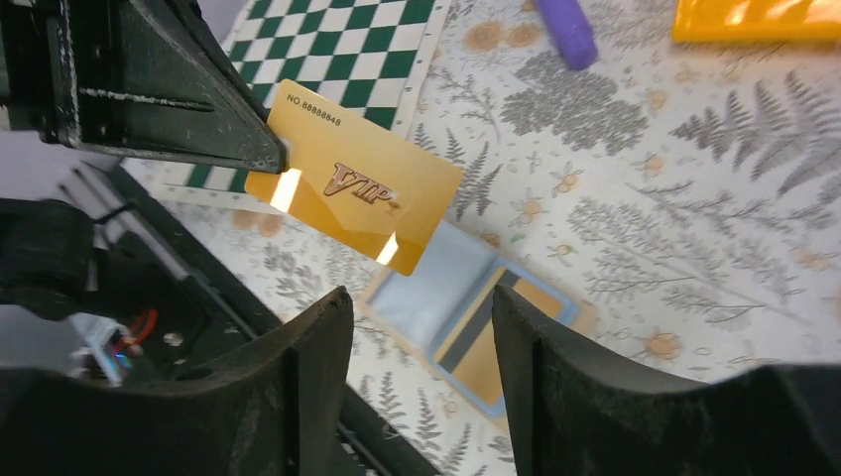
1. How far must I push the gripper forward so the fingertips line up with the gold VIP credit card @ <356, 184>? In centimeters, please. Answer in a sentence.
To be level with the gold VIP credit card @ <356, 184>, the gripper must still advance 5.3 cm.
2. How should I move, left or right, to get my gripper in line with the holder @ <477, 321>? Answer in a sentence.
The lateral correction needed for the holder @ <477, 321> is to the right.
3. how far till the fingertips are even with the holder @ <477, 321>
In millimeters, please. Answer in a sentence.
Along where the gripper points, the separation between its tips and the holder @ <477, 321> is 73 mm.
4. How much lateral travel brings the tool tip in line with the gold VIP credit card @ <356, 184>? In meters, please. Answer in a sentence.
Relative to the jaws, the side-to-side position of the gold VIP credit card @ <356, 184> is 0.028 m to the left.
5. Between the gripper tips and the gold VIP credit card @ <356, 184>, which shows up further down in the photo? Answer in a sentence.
In the photo, the gripper tips appear further down.
